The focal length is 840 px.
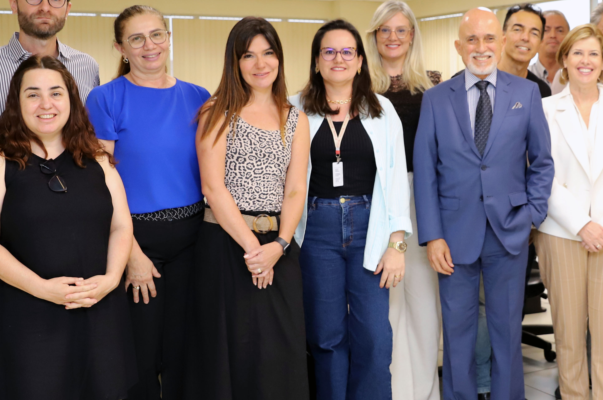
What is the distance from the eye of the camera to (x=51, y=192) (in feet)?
9.23

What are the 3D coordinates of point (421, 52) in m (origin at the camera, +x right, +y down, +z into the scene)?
(0.56, -0.69, 3.87)

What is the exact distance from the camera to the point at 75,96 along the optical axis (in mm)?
2924

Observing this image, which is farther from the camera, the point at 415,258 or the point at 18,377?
the point at 415,258

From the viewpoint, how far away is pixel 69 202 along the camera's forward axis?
2823mm

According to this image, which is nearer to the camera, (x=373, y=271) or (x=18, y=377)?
(x=18, y=377)

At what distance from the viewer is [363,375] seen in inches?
140

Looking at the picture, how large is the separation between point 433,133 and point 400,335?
3.01ft

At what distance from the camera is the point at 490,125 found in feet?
11.3

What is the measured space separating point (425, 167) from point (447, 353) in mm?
817

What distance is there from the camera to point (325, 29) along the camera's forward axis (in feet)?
11.4

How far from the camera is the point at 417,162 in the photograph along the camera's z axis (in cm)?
354

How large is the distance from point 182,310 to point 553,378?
2.23 meters

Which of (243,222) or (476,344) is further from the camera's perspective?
(476,344)

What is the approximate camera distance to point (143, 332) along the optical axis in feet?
10.7

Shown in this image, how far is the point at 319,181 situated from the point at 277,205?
281 mm

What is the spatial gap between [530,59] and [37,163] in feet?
8.26

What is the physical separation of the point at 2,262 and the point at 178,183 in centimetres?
71

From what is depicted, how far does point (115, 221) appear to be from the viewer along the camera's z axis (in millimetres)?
2934

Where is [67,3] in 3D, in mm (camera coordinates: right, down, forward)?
(-908, -775, 3453)

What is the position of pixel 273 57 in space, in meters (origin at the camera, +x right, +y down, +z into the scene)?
(-0.10, -0.54, 3.23)
